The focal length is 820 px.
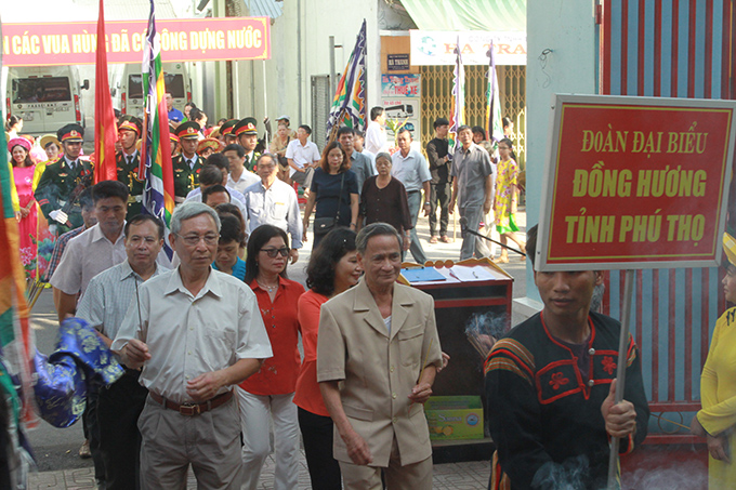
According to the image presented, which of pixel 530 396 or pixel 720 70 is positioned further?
pixel 720 70

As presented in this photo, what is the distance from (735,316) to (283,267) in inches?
98.1

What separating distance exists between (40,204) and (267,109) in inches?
750

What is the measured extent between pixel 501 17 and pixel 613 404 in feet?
60.6

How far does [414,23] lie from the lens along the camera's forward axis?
19531mm

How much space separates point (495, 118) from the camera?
1453 cm

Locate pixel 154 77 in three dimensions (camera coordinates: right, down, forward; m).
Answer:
(-1.77, -1.39, 6.79)

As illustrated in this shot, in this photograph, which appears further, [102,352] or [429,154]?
[429,154]

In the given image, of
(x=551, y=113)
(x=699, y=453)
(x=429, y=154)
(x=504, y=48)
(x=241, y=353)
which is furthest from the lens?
(x=504, y=48)

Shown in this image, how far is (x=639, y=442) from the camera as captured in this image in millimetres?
2770

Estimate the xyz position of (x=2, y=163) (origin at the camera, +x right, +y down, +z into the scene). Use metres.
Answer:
(-1.00, -0.22, 2.25)

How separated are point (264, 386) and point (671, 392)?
240 centimetres

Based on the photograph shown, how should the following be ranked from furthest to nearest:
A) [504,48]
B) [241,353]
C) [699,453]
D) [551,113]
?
[504,48] > [699,453] > [241,353] > [551,113]

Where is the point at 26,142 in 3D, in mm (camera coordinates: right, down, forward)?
(-4978, -1499, 11914)

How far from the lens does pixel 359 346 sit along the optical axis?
359 cm

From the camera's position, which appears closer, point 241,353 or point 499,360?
point 499,360

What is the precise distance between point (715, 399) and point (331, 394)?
5.47 ft

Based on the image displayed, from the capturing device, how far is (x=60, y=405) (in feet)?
8.30

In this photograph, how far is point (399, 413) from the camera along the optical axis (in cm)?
360

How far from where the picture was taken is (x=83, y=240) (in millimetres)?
4914

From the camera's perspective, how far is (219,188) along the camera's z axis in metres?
6.57

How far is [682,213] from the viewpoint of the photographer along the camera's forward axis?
2.72 metres

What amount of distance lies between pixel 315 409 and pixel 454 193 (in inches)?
359
